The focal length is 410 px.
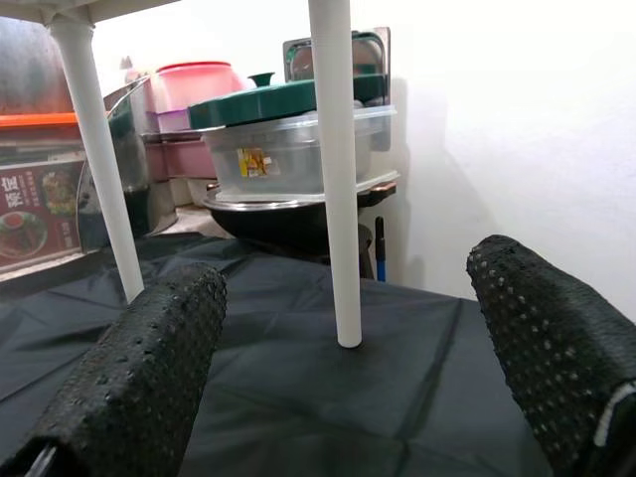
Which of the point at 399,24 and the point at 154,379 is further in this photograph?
the point at 399,24

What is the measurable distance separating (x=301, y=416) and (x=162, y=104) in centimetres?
95.9

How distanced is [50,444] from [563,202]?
0.857m

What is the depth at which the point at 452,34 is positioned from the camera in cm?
78.8

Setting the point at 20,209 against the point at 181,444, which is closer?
the point at 181,444

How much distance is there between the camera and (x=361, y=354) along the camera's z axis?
0.398 metres

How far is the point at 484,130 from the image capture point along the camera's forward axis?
804mm

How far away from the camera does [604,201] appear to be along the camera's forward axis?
71.2 centimetres

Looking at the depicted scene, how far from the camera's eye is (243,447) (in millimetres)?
300

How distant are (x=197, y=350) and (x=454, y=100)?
2.800 feet

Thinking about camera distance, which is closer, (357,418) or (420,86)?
(357,418)

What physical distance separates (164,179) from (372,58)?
590 mm

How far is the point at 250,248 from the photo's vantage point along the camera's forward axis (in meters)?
0.757

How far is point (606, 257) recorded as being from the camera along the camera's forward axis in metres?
0.733

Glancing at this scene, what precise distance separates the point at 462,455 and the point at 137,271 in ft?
1.538

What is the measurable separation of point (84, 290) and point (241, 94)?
1.344 feet

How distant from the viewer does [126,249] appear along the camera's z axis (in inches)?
21.48

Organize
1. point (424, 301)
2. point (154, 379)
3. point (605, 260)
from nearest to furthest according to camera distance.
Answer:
point (154, 379), point (424, 301), point (605, 260)

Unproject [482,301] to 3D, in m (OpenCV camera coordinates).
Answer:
(0.038, 0.015, 0.096)

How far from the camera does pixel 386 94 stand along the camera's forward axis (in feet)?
2.729

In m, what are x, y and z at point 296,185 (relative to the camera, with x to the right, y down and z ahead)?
(-0.046, -0.096, 0.741)

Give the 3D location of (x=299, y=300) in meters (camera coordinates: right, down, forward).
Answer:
(-0.028, 0.081, 0.523)

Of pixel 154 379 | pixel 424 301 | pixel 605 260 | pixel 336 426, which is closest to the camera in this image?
pixel 154 379
